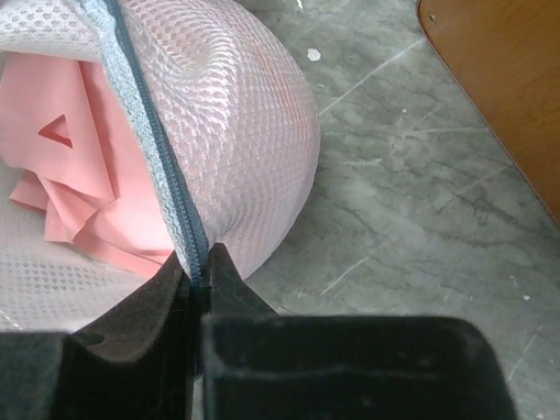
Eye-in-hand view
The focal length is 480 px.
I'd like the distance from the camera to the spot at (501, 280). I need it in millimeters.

248mm.

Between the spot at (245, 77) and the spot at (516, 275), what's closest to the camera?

The spot at (245, 77).

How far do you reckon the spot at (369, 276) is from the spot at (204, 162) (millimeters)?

143mm.

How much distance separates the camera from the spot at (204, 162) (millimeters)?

138mm.

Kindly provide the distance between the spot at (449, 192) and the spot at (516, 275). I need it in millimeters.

50mm.

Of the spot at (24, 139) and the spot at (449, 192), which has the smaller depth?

The spot at (24, 139).

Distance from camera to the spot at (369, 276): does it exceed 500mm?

No.

